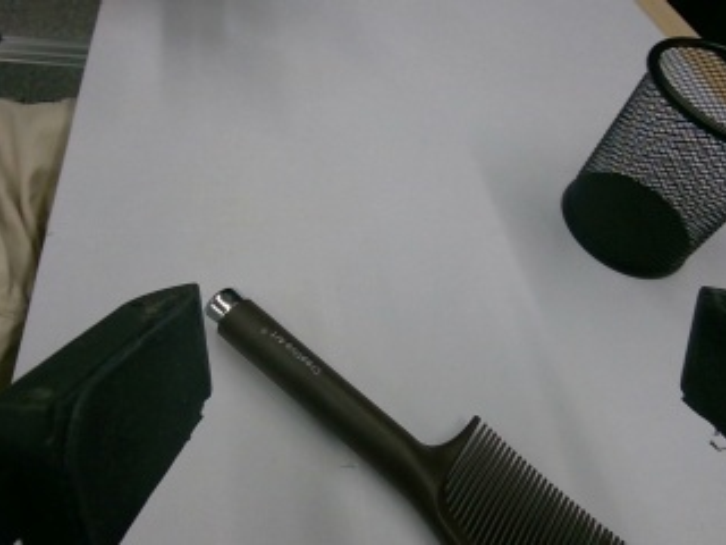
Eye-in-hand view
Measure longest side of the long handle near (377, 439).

11.1 centimetres.

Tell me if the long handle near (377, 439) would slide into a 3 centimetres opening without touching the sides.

Yes.

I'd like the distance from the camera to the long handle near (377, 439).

18.6 centimetres.

